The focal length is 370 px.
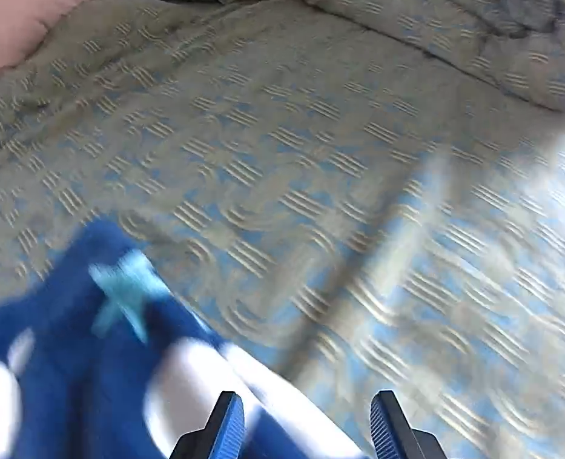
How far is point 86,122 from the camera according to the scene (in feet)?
1.29

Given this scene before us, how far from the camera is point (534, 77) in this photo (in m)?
0.36

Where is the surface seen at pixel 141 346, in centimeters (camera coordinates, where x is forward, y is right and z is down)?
(18.1, -7.5, 5.9)

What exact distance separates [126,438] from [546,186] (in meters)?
0.38

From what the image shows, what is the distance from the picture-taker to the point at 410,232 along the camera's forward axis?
25.3 cm

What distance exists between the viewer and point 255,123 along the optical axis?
0.35 m

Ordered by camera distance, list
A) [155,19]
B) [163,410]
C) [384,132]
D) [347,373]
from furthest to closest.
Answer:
[155,19], [384,132], [347,373], [163,410]

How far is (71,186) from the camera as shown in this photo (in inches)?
12.57

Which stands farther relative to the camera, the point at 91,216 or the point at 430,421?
the point at 91,216

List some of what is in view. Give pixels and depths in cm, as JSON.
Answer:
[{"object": "pants", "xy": [94, 395], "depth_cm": 16.6}]

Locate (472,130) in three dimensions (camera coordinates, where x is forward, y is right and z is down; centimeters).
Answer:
(33.7, 18.7, -10.9)

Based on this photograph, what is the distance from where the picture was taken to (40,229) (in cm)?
28.8

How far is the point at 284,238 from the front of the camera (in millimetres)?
256

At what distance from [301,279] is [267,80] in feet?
0.88

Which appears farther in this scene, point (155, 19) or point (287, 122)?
point (155, 19)

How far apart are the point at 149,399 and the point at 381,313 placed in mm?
141

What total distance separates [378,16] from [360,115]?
0.900ft

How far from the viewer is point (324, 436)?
0.15 meters
